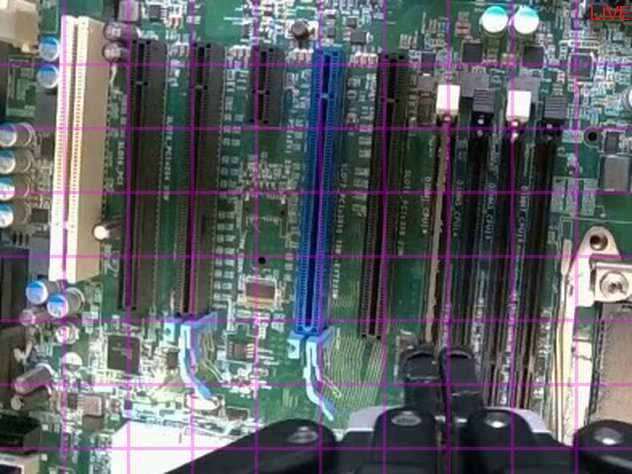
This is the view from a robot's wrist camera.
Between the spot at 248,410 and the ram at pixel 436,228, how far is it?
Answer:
The distance is about 0.090 meters.
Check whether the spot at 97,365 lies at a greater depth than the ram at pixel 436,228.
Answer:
Yes.
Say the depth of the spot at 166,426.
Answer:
Its depth is about 0.231 meters.
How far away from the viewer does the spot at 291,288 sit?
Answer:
Around 0.215 meters.
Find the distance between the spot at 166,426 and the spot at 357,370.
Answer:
Just about 0.071 meters.
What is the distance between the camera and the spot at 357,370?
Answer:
It's roughly 0.213 meters from the lens.
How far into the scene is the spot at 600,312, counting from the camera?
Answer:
Maybe 0.190 meters.
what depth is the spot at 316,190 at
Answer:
Close to 0.201 meters.
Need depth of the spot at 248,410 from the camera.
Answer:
Looks like 0.224 meters.
